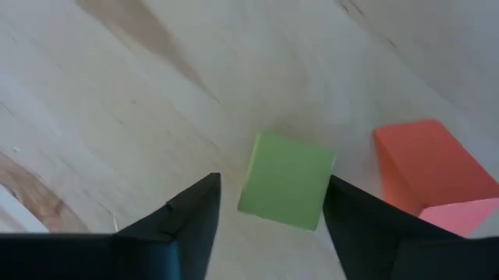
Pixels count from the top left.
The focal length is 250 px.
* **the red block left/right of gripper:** right
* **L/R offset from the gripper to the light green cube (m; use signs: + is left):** -0.003
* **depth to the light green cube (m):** 0.092
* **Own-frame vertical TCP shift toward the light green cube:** up
